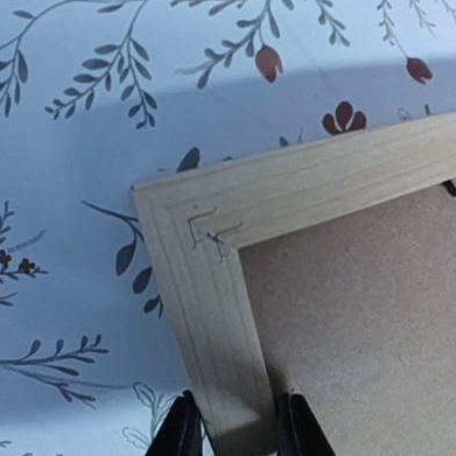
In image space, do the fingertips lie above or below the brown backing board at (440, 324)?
below
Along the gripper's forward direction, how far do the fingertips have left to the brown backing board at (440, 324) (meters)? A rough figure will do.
0.03
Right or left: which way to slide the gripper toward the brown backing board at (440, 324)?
right
